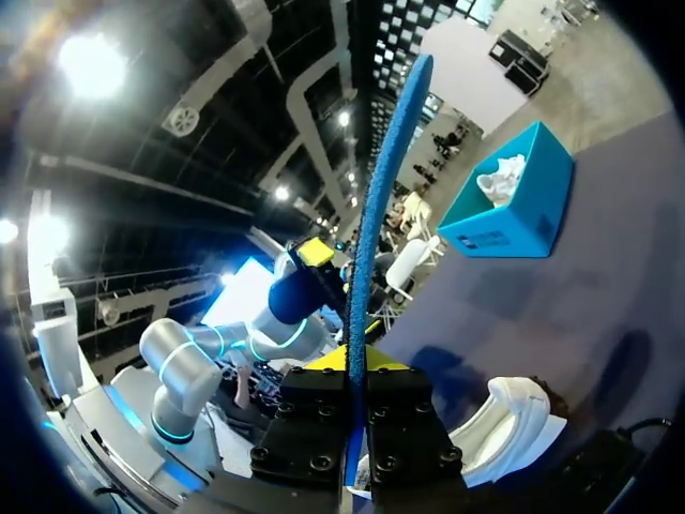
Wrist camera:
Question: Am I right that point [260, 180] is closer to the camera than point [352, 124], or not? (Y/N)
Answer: Y

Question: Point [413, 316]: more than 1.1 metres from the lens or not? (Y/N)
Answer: N

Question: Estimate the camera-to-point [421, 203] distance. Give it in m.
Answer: 2.76

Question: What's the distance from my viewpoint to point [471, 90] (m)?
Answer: 3.74

